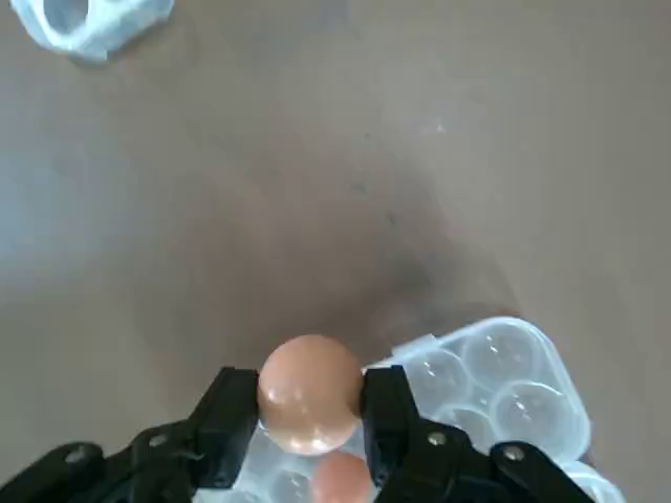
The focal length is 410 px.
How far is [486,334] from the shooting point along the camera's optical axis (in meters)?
0.28

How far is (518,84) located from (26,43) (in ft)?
1.23

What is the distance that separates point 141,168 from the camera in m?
0.32

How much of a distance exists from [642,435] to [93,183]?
1.513 ft

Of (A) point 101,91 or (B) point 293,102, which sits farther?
(A) point 101,91

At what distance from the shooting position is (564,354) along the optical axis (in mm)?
289

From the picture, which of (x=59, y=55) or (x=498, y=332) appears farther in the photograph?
(x=59, y=55)

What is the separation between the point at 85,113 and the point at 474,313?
0.34 m

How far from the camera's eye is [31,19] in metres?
0.29

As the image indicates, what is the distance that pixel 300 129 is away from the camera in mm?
295

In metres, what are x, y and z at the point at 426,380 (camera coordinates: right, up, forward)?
(0.063, -0.091, 0.294)

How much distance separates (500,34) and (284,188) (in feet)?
0.59

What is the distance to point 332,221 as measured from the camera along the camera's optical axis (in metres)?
0.30

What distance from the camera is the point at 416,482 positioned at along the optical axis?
81 mm

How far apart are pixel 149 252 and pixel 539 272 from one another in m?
0.30

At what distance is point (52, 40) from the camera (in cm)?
28.3

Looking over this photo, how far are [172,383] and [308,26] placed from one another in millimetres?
305

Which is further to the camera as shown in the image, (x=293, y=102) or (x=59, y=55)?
(x=59, y=55)

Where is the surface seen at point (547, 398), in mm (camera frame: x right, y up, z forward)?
(143, -98, 275)

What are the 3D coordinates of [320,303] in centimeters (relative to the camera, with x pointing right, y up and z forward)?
(-1.4, -3.7, 31.5)

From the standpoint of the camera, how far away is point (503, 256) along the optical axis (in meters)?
0.28
